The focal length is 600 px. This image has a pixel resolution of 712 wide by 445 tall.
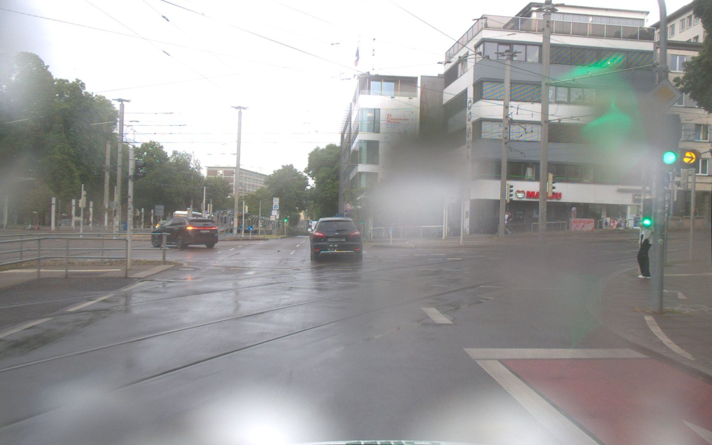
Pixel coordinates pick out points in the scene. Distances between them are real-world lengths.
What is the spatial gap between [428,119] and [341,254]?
4480 centimetres

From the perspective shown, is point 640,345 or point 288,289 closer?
point 640,345

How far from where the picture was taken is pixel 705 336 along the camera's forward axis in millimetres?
7808

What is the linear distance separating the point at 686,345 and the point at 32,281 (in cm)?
1305

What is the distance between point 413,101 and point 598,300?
51771mm

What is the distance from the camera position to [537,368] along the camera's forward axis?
254 inches

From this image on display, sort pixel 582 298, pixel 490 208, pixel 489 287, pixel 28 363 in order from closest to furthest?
1. pixel 28 363
2. pixel 582 298
3. pixel 489 287
4. pixel 490 208

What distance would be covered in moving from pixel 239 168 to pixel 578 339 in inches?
1909

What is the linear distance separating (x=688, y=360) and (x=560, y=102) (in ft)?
152

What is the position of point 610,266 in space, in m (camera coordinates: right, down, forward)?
(7.56, 1.39, 18.19)

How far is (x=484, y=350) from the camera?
717cm

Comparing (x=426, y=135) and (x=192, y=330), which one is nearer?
(x=192, y=330)

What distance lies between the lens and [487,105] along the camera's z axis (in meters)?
48.8

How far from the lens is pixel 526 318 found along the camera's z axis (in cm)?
948

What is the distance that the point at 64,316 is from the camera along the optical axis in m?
9.18

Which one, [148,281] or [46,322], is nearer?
[46,322]

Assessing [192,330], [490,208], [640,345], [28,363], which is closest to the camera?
[28,363]

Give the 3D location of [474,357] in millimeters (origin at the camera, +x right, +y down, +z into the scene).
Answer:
(1311, 1532, 6936)

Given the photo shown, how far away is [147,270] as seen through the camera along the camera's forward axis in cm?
1595

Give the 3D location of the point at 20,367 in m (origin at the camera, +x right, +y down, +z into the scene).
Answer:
(-3.46, 1.43, 6.07)

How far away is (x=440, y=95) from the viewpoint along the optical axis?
6245 cm

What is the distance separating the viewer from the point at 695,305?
34.8ft

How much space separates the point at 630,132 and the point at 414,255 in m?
35.8
